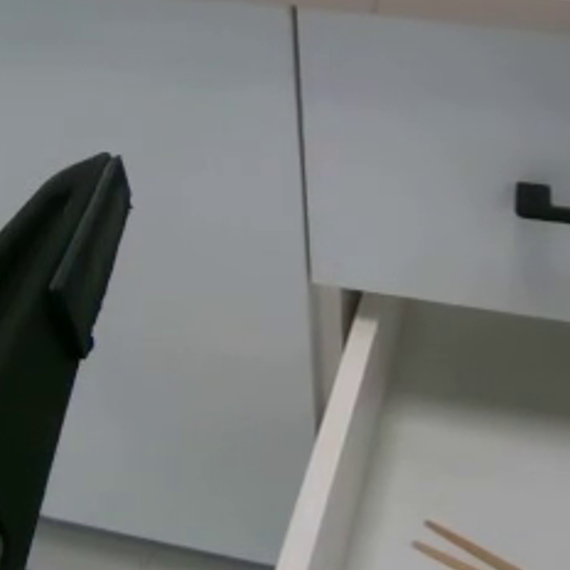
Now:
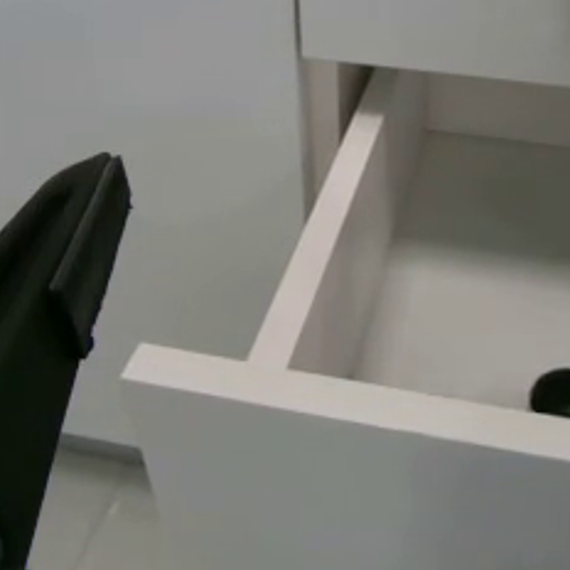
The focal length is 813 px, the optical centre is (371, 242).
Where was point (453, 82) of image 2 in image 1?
hidden
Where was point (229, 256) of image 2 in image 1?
[250, 413]
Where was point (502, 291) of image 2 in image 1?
[477, 442]
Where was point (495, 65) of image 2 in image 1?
[466, 299]
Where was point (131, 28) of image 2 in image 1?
[173, 257]
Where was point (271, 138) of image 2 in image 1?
[286, 337]
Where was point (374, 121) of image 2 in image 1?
[370, 331]
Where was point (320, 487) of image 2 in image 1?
out of view
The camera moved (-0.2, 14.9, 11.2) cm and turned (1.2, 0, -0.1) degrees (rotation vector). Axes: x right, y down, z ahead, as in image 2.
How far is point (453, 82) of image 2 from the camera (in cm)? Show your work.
In image 1: hidden, so can't triangulate
Depth: about 65.5 cm
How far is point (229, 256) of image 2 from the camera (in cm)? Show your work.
In image 1: (250, 413)
Lens distortion: small
Without the rotation = (250, 413) rotated by (-1.2, 0, 0.1) degrees = (249, 431)
Parallax in y = 431 - 256 = 175 px
Pixels from centre = 431 - 242 = 189 px
Depth = (focal length * move down - pixels from centre * move ahead) / parallax = (813 * 14.9 - 189 * 11.2) / 175 = (12113.7 - 2116.8) / 175 = 9996.9 / 175 = 57.1 cm
